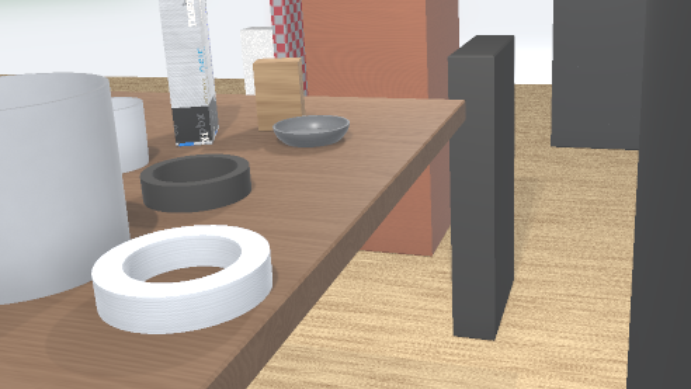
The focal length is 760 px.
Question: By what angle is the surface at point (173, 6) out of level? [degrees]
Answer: 90°

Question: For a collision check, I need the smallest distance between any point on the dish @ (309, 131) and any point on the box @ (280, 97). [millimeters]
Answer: 5 mm

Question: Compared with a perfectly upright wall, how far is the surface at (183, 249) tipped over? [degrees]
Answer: 0°

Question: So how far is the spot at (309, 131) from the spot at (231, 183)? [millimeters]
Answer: 230 mm

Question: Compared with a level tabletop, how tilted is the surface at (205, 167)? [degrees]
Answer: 90°

